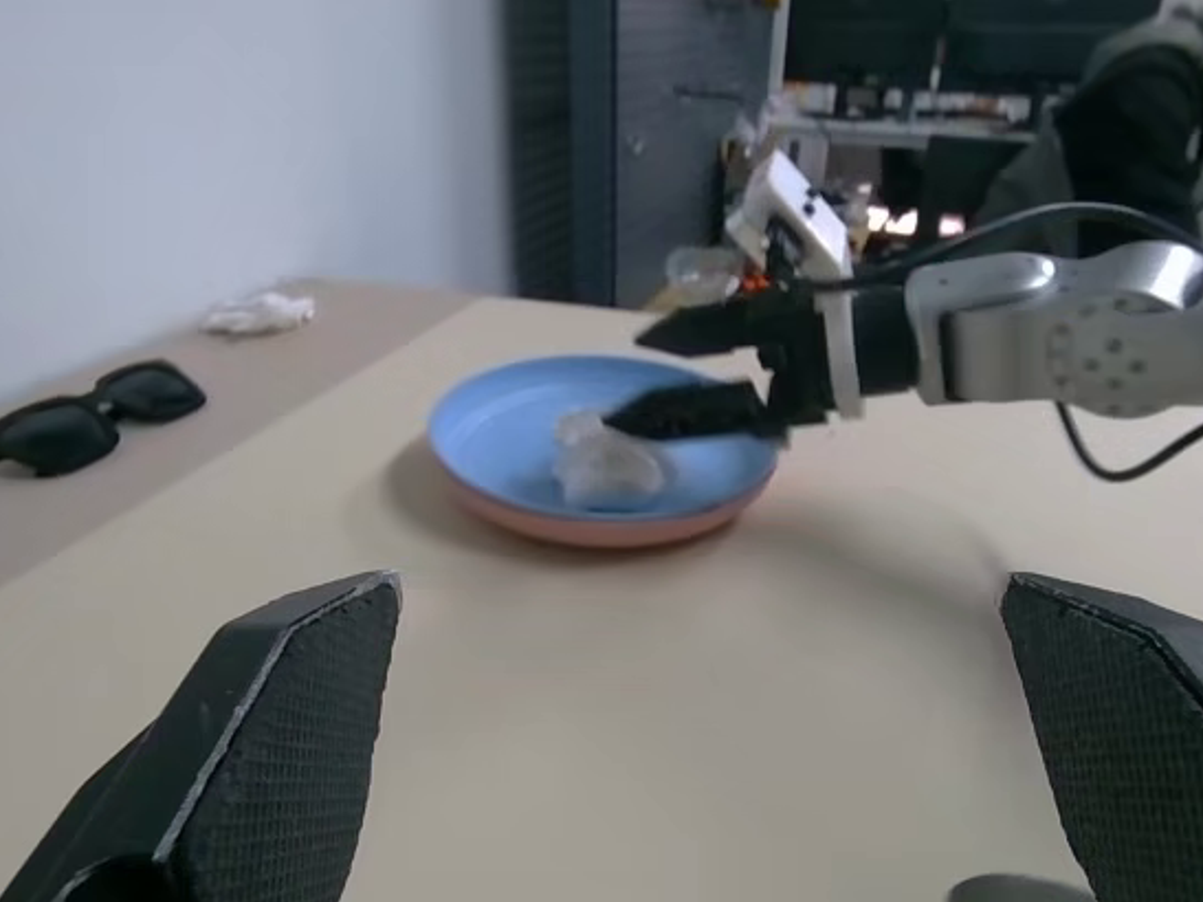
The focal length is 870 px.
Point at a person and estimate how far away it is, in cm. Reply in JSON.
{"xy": [1179, 82], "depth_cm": 103.3}
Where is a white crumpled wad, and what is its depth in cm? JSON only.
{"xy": [603, 456], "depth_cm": 42.6}
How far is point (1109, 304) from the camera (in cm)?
32.5
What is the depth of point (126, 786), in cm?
6.1
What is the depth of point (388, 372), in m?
0.624
